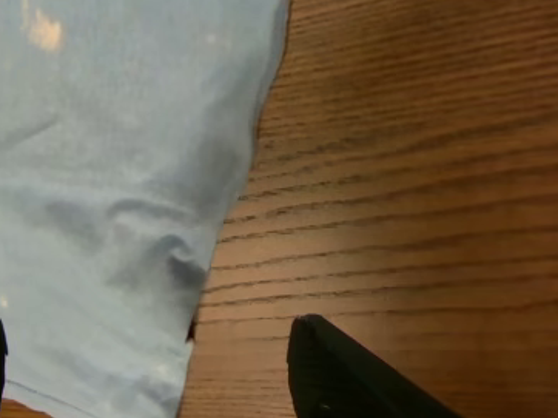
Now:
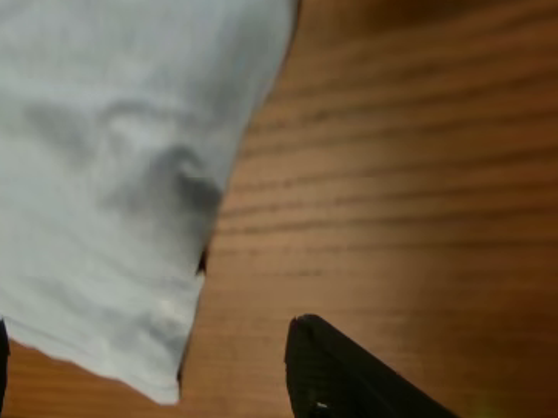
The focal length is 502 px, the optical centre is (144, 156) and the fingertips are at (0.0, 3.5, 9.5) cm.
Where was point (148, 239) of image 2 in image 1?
[146, 312]
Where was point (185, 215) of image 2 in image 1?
[176, 291]
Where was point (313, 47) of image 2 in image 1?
[272, 160]
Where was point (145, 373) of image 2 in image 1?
out of view
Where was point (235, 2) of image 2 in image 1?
[211, 130]
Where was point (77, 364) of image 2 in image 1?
out of view
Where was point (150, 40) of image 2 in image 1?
[148, 155]
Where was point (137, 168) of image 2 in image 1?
[137, 253]
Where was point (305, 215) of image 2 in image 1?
[273, 289]
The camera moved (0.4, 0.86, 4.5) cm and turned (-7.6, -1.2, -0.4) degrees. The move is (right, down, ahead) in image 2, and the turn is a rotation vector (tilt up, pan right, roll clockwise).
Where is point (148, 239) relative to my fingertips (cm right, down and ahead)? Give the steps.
Match in image 1: (146, 312)
Lens distortion: small
With the camera's turn undone = (146, 312) rotated by (7.6, 1.2, 0.4) degrees = (155, 242)
Shift in x = 155 − 148 = 7 px, too small to triangulate
Depth by eye ≈ 19.1 cm
Right of the camera = (x − centre x) × depth / focal length = (148 − 144) × 19.1 / 502 = 0.2 cm
Down from the camera = (y − centre y) × depth / focal length = (239 − 156) × 19.1 / 502 = 3.2 cm
From the fingertips = (right, down, depth) − fingertips = (0.2, 3.2, 19.1) − (0.0, 3.5, 9.5) = (0.2, -0.3, 9.6) cm
Between the fingers? no
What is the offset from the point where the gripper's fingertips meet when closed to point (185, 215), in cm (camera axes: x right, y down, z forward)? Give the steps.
Match in image 1: (176, 291)
Lens distortion: small
With the camera's turn undone = (176, 291) rotated by (7.6, 1.2, 0.4) degrees = (185, 222)
Shift in y = 222 − 215 = 7 px, too small to triangulate
Depth by eye ≈ 18.1 cm
Right of the camera = (x − centre x) × depth / focal length = (185 − 144) × 18.1 / 502 = 1.5 cm
Down from the camera = (y − centre y) × depth / focal length = (215 − 156) × 18.1 / 502 = 2.1 cm
From the fingertips = (right, down, depth) − fingertips = (1.5, 2.1, 18.1) − (0.0, 3.5, 9.5) = (1.5, -1.4, 8.6) cm
Between the fingers? no
